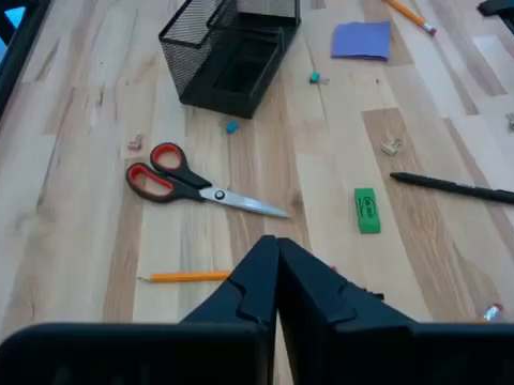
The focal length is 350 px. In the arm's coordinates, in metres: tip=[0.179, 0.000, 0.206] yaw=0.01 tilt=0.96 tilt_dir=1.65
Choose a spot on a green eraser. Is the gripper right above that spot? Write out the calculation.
Green eraser: pixel (364, 194)
Where the gripper would land: (285, 366)
Gap right in the image ≈ 0.093 m
Gap up in the image ≈ 0.159 m
Image right, in the arm's axes = (cos(yaw), sin(yaw)) = (cos(0.01), sin(0.01)) = (1.000, 0.010)
Image up, in the arm's axes = (-sin(yaw), cos(yaw)) = (-0.010, 1.000)
Move = gap right · image right + gap up · image up = 0.093 · (1.000, 0.010) + 0.159 · (-0.010, 1.000) = (0.091, 0.160) m
Goal = tip + move = (0.179, 0.000) + (0.091, 0.160) = (0.270, 0.160) m
Distance to move = √(0.091² + 0.160²) = 0.184 m
Lined up (within 0.02 m)? 0.184 ≥ 0.02, so no
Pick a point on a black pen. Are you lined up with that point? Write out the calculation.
Black pen: pixel (499, 196)
Where the gripper would land: (285, 366)
Gap right in the image ≈ 0.222 m
Gap up in the image ≈ 0.148 m
Image right, in the arm's axes = (cos(yaw), sin(yaw)) = (cos(0.01), sin(0.01)) = (1.000, 0.010)
Image up, in the arm's axes = (-sin(yaw), cos(yaw)) = (-0.010, 1.000)
Move = gap right · image right + gap up · image up = 0.222 · (1.000, 0.010) + 0.148 · (-0.010, 1.000) = (0.221, 0.150) m
Goal = tip + move = (0.179, 0.000) + (0.221, 0.150) = (0.400, 0.150) m
Distance to move = √(0.221² + 0.150²) = 0.267 m
Lined up (within 0.02 m)? 0.267 ≥ 0.02, so no
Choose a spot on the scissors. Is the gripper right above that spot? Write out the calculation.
Scissors: pixel (187, 186)
Where the gripper would land: (285, 366)
Gap right in the image ≈ -0.096 m
Gap up in the image ≈ 0.181 m
Image right, in the arm's axes = (cos(yaw), sin(yaw)) = (cos(0.01), sin(0.01)) = (1.000, 0.010)
Image up, in the arm's axes = (-sin(yaw), cos(yaw)) = (-0.010, 1.000)
Move = gap right · image right + gap up · image up = -0.096 · (1.000, 0.010) + 0.181 · (-0.010, 1.000) = (-0.098, 0.180) m
Goal = tip + move = (0.179, 0.000) + (-0.098, 0.180) = (0.081, 0.180) m
Distance to move = √((-0.098)² + 0.180²) = 0.205 m
Lined up (within 0.02 m)? 0.205 ≥ 0.02, so no
